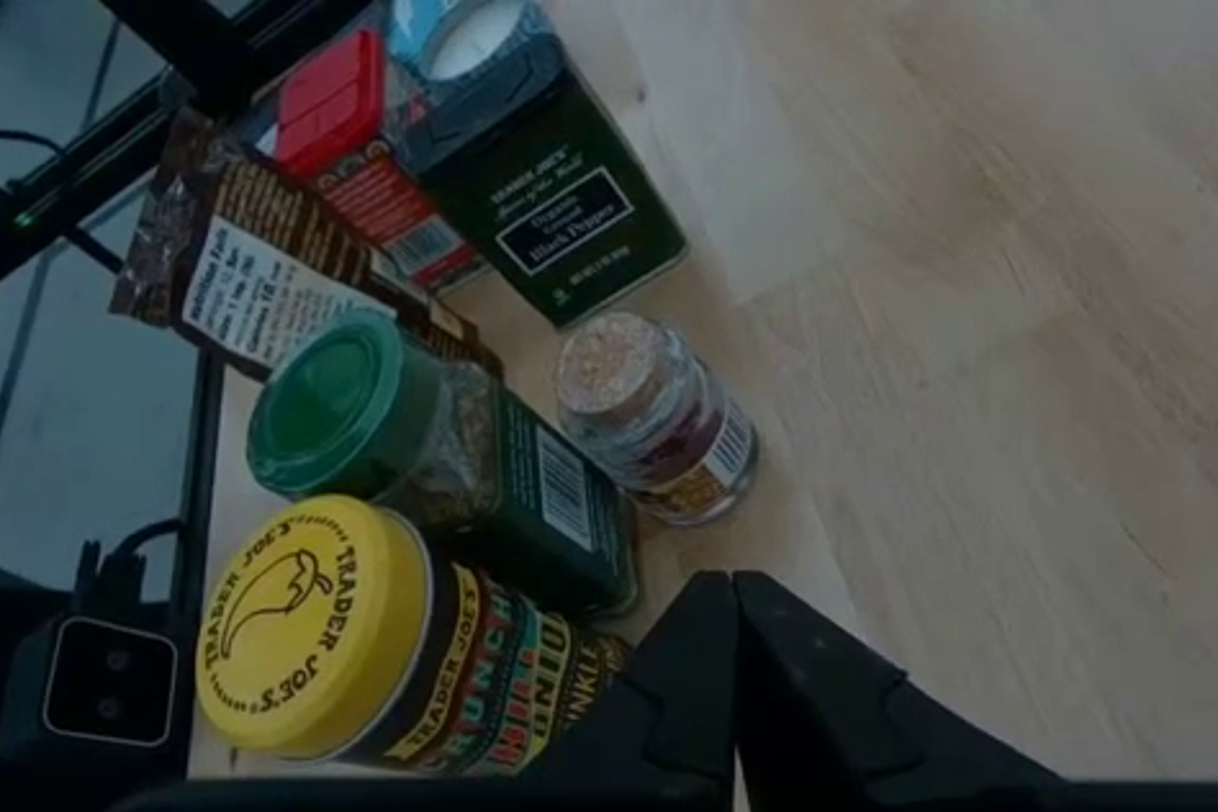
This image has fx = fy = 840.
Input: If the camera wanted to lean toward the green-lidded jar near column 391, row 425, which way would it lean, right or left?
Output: left
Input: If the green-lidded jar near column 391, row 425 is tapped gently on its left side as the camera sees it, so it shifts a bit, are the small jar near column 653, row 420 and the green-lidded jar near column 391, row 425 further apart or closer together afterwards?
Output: closer together
